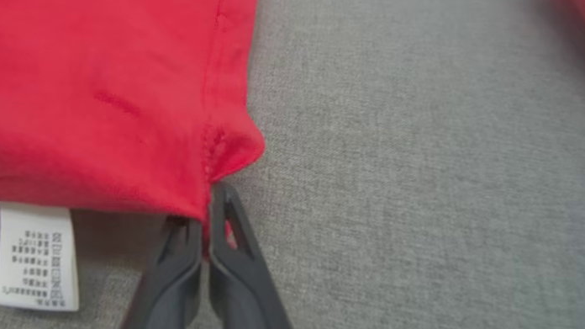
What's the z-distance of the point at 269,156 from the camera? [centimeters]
15.7
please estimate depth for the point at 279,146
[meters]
0.161
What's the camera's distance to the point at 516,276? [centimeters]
15.0
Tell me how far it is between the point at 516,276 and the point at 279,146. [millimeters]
84
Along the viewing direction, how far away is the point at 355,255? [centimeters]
14.2
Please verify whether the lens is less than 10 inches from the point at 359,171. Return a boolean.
true
